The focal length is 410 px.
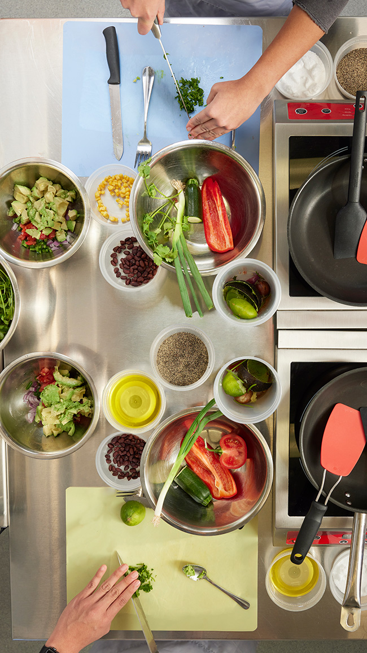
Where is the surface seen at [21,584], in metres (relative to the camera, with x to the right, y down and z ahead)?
(-0.48, 0.76, 1.22)

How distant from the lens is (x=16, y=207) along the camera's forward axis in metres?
1.10

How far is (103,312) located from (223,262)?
0.37m

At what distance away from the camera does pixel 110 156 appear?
118 cm

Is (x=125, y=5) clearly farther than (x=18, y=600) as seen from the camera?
No

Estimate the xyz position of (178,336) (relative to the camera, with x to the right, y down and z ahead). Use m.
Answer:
(-0.01, 0.03, 1.17)

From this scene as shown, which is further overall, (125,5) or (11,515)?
(11,515)

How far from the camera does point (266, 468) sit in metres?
1.04

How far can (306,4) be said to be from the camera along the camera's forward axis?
0.88 metres

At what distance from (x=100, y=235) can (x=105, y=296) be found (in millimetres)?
178

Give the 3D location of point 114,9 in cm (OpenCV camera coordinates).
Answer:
(-31, -143, 187)

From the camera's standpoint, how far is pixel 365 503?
3.56ft

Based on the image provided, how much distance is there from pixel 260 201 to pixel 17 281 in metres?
0.71

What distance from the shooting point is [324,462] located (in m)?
1.05

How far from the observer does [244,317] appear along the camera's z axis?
3.48 ft

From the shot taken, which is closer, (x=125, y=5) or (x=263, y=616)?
(x=125, y=5)

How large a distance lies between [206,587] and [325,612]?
13.7 inches

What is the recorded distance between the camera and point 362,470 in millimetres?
1096

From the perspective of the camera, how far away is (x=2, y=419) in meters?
1.10

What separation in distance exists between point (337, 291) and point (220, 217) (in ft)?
1.19

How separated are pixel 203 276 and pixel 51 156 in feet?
1.84
